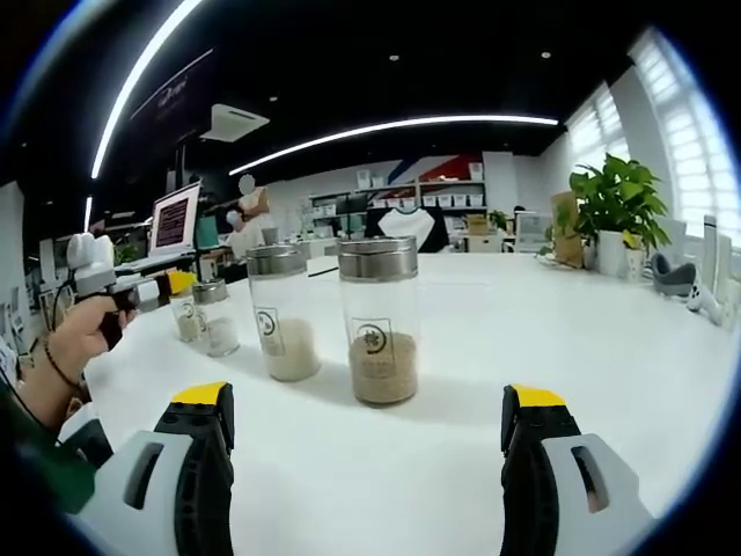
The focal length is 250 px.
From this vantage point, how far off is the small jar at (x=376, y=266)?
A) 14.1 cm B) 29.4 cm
A
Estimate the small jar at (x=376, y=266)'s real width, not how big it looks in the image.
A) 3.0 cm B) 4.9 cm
B
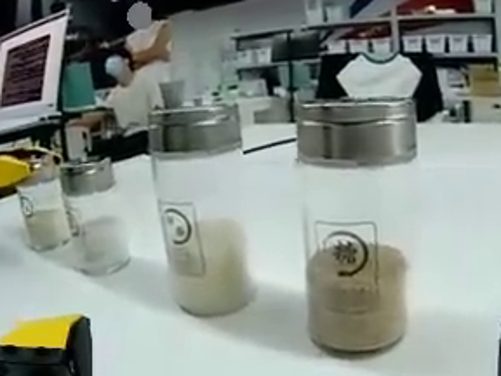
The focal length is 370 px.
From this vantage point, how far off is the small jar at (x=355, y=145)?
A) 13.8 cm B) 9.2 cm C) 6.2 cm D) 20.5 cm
A
